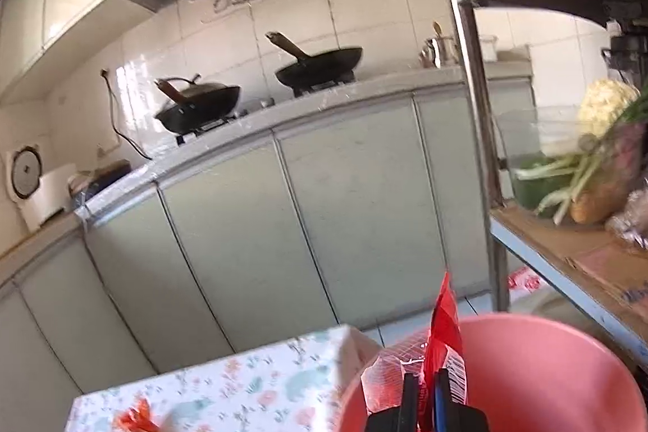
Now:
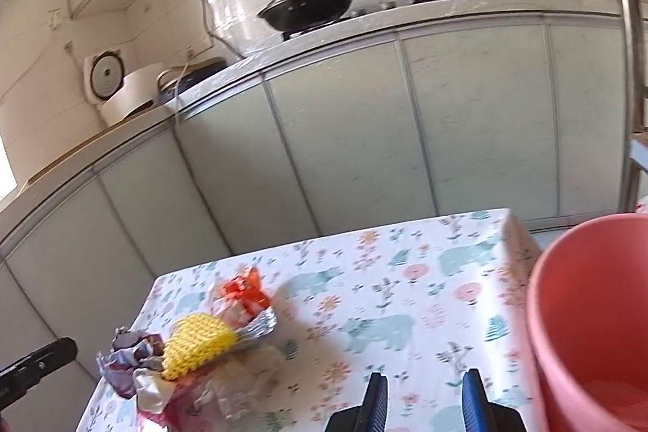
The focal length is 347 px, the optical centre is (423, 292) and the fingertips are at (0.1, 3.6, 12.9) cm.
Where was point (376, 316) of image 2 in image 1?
out of view
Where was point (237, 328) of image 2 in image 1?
out of view
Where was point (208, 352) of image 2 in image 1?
out of view
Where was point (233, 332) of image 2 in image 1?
out of view
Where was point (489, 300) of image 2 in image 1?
[320, 424]
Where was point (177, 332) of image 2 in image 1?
out of view
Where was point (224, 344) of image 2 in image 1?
out of view
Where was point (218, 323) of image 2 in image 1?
out of view
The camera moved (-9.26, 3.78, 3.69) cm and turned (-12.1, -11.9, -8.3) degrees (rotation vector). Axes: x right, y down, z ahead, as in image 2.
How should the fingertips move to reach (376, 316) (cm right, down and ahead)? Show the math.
Same point in image 1: out of view, so can't triangulate
Depth ≈ 29.5 cm
Right of the camera = (x − centre x) × depth ÷ focal length = (376 − 423) × 29.5 ÷ 347 = -4.0 cm
Down from the camera = (y − centre y) × depth ÷ focal length = (316 − 292) × 29.5 ÷ 347 = 2.0 cm
Offset = (right, down, depth) − fingertips = (-4.0, 2.0, 29.5) − (0.1, 3.6, 12.9) = (-4.1, -1.6, 16.6) cm
Between the fingers? no
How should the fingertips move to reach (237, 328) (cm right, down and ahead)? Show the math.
Same point in image 1: out of view, so can't triangulate
Depth ≈ 27.2 cm
Right of the camera ≈ -16.4 cm
Down from the camera ≈ 3.2 cm
Offset = (right, down, depth) − fingertips = (-16.4, 3.2, 27.2) − (0.1, 3.6, 12.9) = (-16.5, -0.4, 14.3) cm
Between the fingers? no
